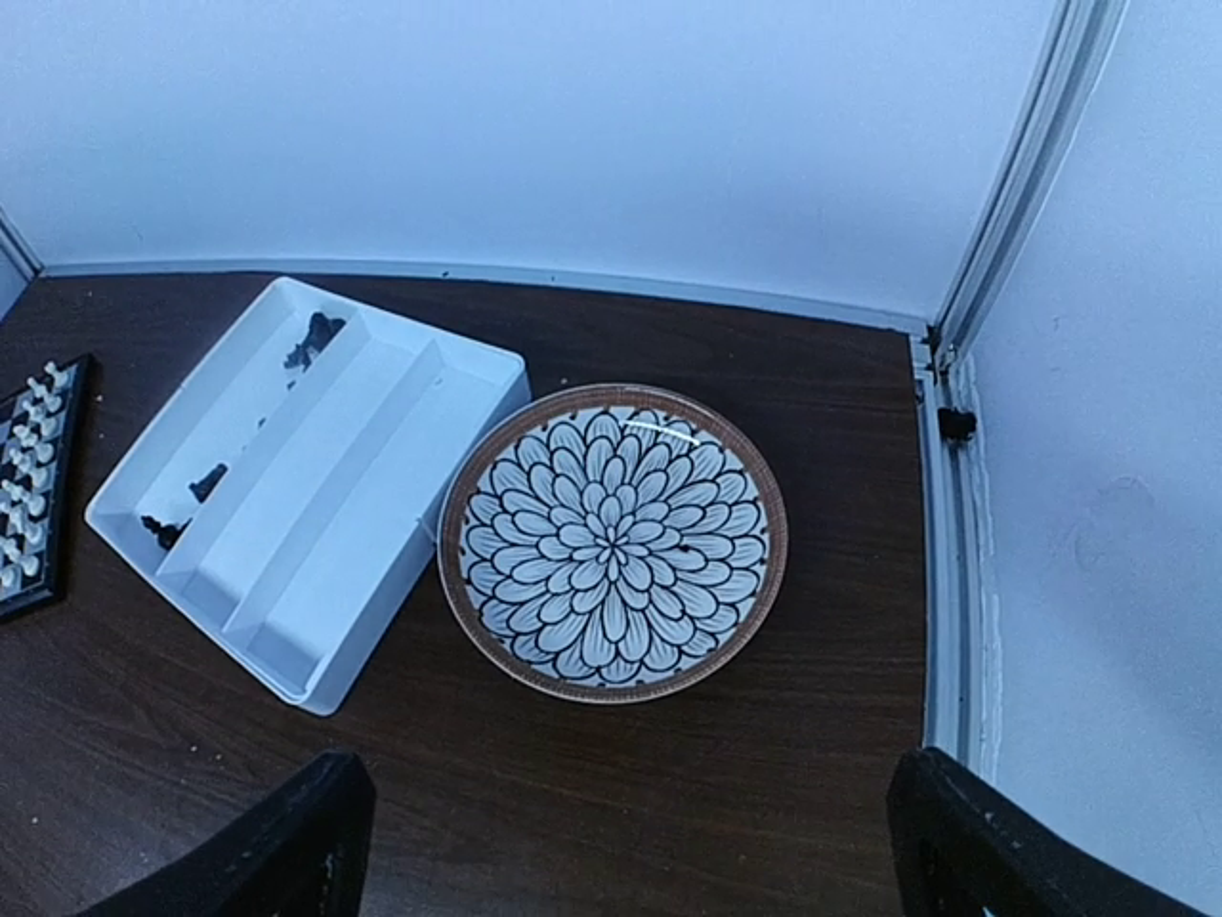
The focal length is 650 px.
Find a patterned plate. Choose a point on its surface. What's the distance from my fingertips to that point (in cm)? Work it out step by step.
Where the fingertips would meet: at (631, 801), depth ≈ 9.2 cm
Patterned plate: at (617, 535), depth ≈ 39.9 cm
Ahead = object depth − fingertip depth = 39.9 − 9.2 = 30.7 cm
Right of the fingertips ≈ -0.3 cm
Down from the fingertips ≈ -0.4 cm
Distance = √(ahead² + right² + down²) = √(30.7² + (-0.3)² + (-0.4)²) = 30.7 cm
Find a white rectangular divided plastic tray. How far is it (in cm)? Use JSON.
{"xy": [294, 564], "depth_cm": 39.5}
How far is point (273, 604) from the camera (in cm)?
38.4
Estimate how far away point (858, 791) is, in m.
0.32
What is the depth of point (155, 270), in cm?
60.5
